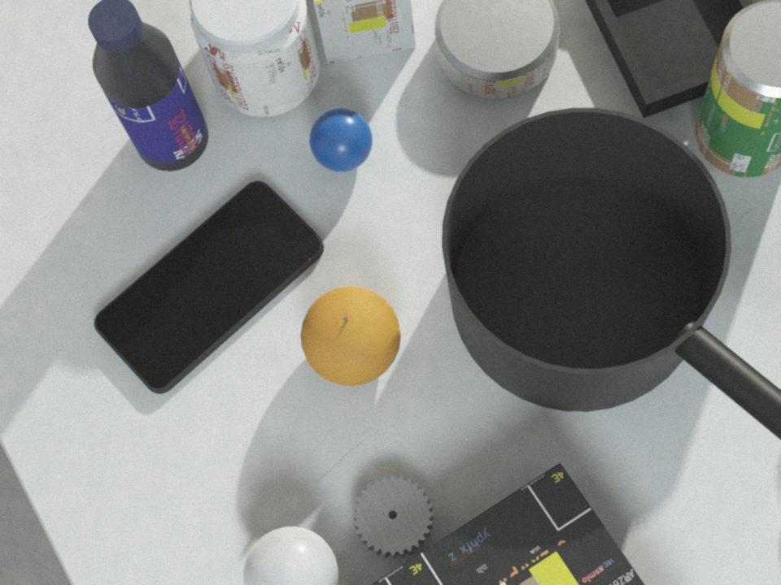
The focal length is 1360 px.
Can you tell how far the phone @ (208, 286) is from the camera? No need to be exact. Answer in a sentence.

The z-distance from the camera to the phone @ (208, 286) is 904 mm.

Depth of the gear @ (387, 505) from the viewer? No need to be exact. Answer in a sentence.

The gear @ (387, 505) lies at roughly 839 mm from the camera.

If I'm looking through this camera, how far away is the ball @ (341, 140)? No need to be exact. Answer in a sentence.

From the viewpoint of this photo, the ball @ (341, 140) is 897 mm away.

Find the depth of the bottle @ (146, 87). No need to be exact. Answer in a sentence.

From the viewpoint of this photo, the bottle @ (146, 87) is 837 mm away.

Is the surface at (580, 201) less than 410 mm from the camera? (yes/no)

No

